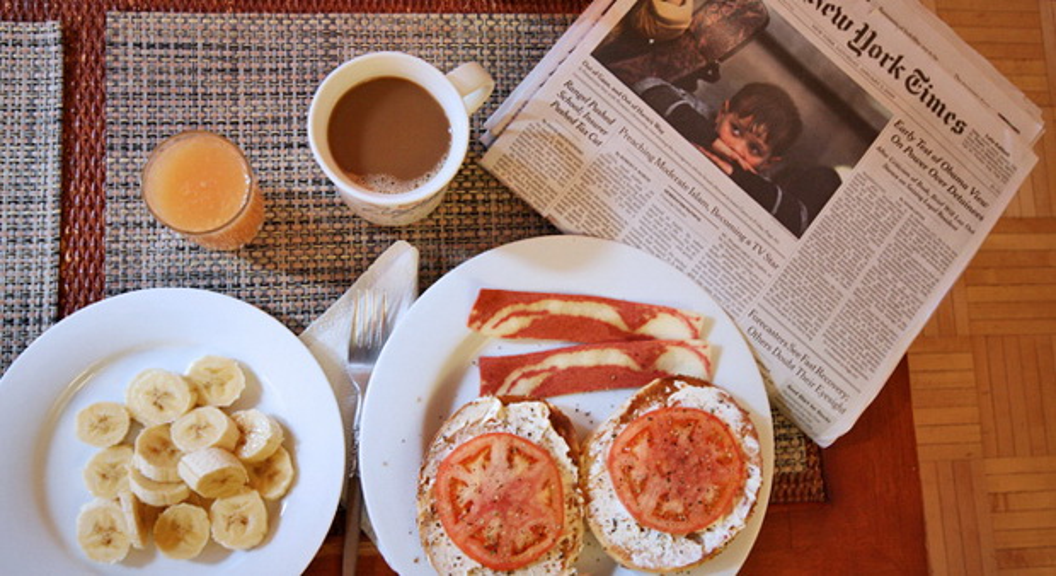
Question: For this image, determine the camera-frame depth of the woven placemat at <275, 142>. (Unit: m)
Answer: 0.597 m

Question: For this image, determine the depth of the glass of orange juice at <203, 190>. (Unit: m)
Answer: 0.568 m

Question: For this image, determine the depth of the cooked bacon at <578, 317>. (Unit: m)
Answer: 0.580 m

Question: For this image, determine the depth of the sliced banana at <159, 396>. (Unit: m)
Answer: 0.556 m

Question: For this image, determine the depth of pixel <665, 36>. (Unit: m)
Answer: 0.609 m

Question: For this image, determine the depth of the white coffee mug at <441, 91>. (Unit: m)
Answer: 0.541 m

